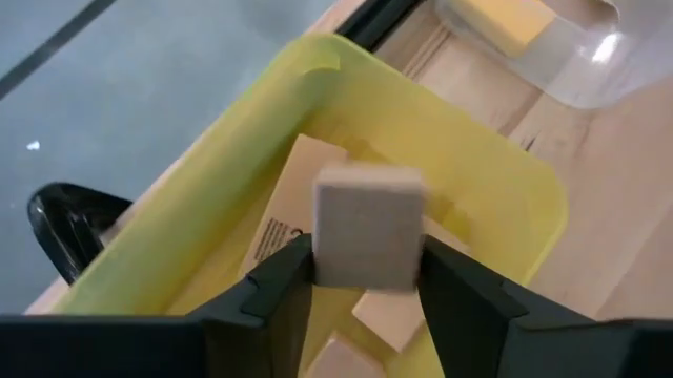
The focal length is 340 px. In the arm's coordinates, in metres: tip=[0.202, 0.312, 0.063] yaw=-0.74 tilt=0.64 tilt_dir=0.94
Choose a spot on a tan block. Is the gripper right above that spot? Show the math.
Tan block: pixel (367, 233)
Going straight down, the gripper lands at: (370, 251)
Offset right in the image ≈ -0.001 m
Offset up in the image ≈ 0.002 m
Image right, in the arm's axes = (cos(yaw), sin(yaw)) = (cos(-0.74), sin(-0.74)) = (0.738, -0.674)
Image up, in the arm's axes = (-sin(yaw), cos(yaw)) = (0.674, 0.738)
Move = offset right * image right + offset up * image up = -0.001 * (0.738, -0.674) + 0.002 * (0.674, 0.738) = (0.001, 0.002) m
Goal = tip + move = (0.202, 0.312) + (0.001, 0.002) = (0.203, 0.314) m
Length of the move = sqrt(0.001^2 + 0.002^2) = 0.002 m
Lined up (within 0.02 m)? 0.002 < 0.02, so yes
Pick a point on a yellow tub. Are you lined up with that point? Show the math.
Yellow tub: pixel (478, 158)
Going straight down, the gripper lands at: (370, 251)
Offset right in the image ≈ 0.045 m
Offset up in the image ≈ 0.041 m
Image right, in the arm's axes = (cos(yaw), sin(yaw)) = (cos(-0.74), sin(-0.74)) = (0.738, -0.674)
Image up, in the arm's axes = (-sin(yaw), cos(yaw)) = (0.674, 0.738)
Move = offset right * image right + offset up * image up = 0.045 * (0.738, -0.674) + 0.041 * (0.674, 0.738) = (0.061, 0.000) m
Goal = tip + move = (0.202, 0.312) + (0.061, 0.000) = (0.263, 0.312) m
Length of the move = sqrt(0.061^2 + 0.000^2) = 0.061 m
Lined up (within 0.02 m)? 0.061 >= 0.02, so no
